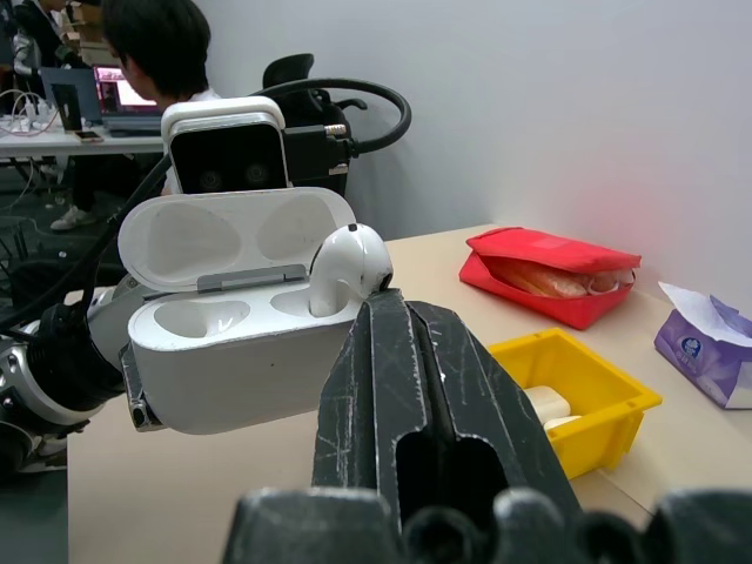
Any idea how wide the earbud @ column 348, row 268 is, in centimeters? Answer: Just about 1.5 centimeters.
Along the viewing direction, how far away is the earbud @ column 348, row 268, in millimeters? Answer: 105 millimeters or so.
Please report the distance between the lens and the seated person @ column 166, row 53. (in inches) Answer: Depth: 36.6 inches.
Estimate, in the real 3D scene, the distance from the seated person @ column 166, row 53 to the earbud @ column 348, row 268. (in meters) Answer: Best guess: 1.027 meters.
